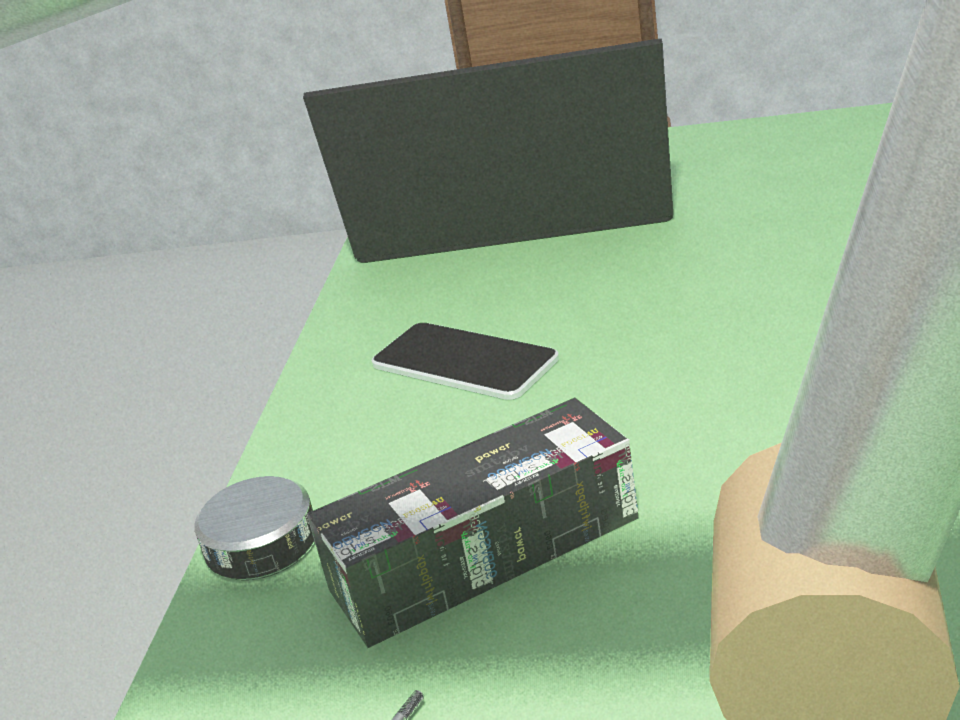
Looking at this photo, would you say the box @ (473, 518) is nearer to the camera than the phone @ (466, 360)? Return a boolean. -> True
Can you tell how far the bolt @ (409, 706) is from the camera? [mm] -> 733
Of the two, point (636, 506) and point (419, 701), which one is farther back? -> point (636, 506)
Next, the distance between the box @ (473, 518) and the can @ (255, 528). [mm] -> 173
